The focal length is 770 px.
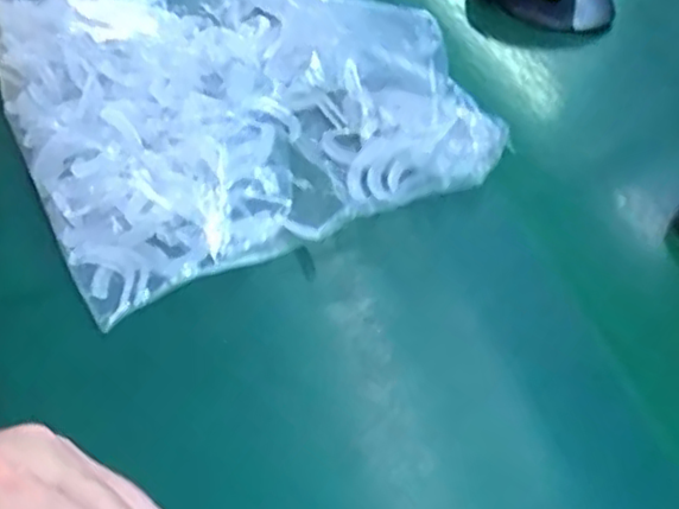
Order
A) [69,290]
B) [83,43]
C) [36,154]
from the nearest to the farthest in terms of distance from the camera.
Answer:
[69,290] → [36,154] → [83,43]

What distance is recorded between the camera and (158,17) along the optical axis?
1.770 feet

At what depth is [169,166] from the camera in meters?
0.444

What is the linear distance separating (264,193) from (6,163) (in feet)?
0.536

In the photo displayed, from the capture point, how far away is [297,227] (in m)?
0.432

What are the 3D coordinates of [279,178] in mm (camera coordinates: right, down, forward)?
(-36, -46, 464)

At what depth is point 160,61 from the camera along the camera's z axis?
51.0 cm

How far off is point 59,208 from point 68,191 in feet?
0.040

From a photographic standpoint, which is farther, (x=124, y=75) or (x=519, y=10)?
(x=519, y=10)

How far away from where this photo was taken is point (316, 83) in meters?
0.522

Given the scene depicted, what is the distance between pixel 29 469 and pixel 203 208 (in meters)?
0.225

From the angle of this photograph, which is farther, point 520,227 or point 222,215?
point 520,227

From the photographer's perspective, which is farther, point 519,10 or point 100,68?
point 519,10

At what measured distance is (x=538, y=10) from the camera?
65.8 centimetres

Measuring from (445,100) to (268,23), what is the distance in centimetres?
17.5

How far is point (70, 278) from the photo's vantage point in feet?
1.343

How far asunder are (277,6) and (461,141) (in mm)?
191

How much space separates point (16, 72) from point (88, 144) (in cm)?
10.2

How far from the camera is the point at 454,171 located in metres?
0.468

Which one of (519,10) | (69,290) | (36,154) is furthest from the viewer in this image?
(519,10)

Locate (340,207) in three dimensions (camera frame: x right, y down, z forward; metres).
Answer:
(0.000, -0.027, 0.444)

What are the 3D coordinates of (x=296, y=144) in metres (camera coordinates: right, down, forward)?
(-0.028, -0.071, 0.497)

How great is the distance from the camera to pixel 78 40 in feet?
1.689
